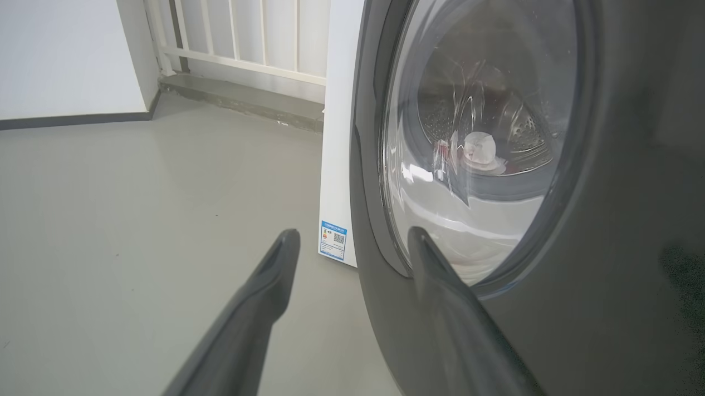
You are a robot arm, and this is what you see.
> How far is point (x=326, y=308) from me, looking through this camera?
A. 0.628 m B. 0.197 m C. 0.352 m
A. 0.628 m
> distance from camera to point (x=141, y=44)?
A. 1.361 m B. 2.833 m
A. 1.361 m
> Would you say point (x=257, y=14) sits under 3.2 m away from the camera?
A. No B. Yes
B. Yes
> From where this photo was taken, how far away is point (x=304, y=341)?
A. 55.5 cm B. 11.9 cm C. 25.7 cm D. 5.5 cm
A. 55.5 cm
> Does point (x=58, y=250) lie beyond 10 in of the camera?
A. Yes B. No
A. Yes
